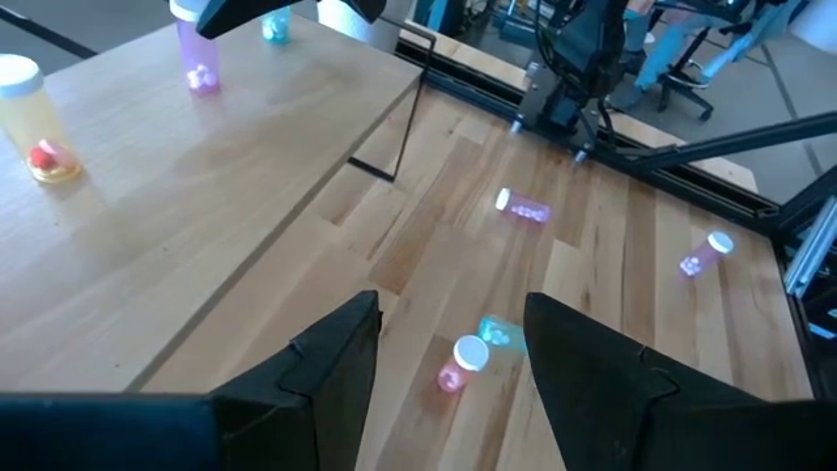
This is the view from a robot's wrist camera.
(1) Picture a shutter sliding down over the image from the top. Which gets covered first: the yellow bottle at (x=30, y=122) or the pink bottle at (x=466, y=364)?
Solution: The yellow bottle.
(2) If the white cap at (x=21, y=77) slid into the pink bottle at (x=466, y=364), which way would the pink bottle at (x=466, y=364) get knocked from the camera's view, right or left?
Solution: Right.
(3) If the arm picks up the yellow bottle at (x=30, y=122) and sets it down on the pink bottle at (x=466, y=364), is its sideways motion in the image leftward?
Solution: No.
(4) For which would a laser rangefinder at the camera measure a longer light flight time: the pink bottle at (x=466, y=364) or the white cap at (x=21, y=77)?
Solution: The pink bottle.
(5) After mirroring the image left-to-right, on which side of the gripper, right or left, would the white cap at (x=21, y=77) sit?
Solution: Right.
